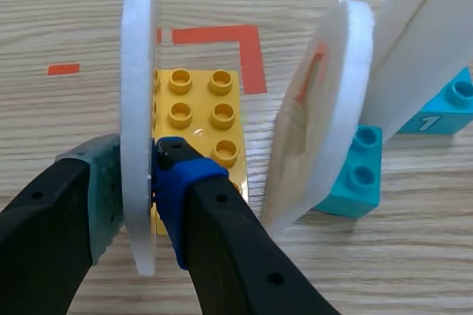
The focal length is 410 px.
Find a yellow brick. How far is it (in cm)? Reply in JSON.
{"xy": [195, 102], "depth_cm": 15.7}
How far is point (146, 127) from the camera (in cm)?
8.3
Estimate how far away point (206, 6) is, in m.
0.213
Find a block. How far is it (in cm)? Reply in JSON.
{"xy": [353, 197], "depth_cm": 14.4}
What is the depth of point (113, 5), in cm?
21.6
